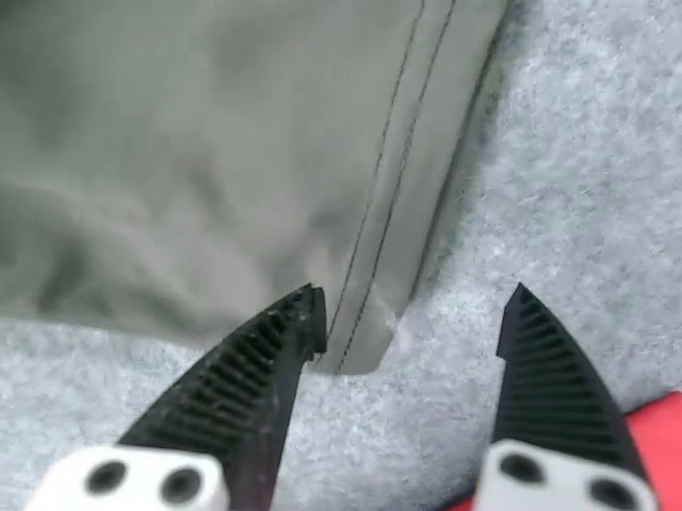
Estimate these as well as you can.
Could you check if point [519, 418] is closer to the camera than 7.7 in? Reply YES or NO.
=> YES
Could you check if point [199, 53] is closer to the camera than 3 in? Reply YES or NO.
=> NO
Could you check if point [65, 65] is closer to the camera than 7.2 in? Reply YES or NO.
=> YES
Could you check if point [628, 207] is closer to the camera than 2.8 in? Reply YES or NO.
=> NO
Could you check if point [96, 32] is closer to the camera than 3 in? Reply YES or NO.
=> NO
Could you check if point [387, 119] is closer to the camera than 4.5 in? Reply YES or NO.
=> NO
